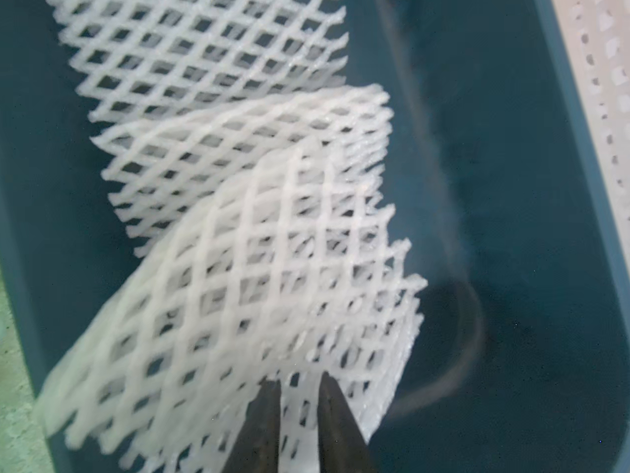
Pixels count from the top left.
Query: How far are the pincers' tips from the blue tub located at (509, 146)?
Result: 0.10m
